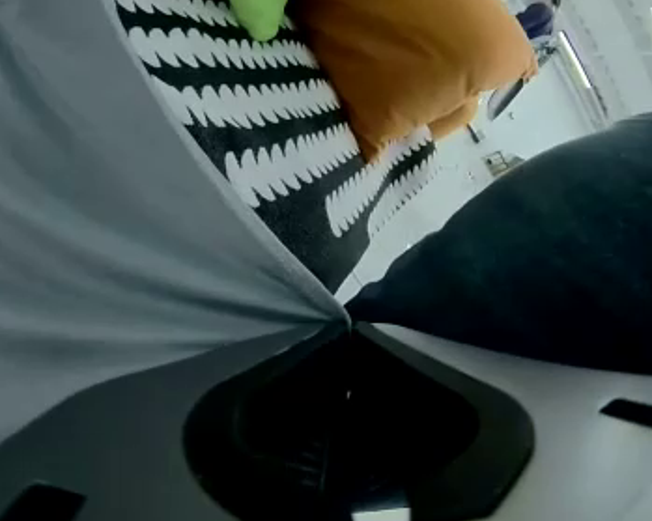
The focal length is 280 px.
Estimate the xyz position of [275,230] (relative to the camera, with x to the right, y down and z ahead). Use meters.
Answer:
(-0.040, -0.023, 0.222)

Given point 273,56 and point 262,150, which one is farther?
point 273,56

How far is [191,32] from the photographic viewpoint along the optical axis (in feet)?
0.608

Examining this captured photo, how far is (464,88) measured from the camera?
310mm

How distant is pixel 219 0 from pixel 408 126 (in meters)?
0.287

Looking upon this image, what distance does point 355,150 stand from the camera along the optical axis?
0.346 metres

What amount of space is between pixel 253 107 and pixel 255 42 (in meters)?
0.103

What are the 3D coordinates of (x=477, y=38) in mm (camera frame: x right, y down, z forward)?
(205, -285, 265)

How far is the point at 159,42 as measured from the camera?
6.36 inches

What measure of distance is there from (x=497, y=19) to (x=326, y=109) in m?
0.301

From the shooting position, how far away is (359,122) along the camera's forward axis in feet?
1.099

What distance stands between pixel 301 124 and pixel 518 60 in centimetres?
37.0

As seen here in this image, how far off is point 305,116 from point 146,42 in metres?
0.173

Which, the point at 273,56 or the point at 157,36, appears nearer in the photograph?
the point at 157,36

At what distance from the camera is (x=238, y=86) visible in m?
0.215

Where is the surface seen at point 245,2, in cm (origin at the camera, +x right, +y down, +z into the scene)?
(-9.4, -26.7, 21.4)

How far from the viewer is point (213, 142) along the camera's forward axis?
0.187 m

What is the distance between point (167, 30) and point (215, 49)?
4.8 centimetres

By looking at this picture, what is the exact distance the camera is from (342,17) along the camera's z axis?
0.274 m

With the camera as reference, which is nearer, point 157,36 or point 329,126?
point 157,36

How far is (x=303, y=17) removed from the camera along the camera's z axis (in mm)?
295
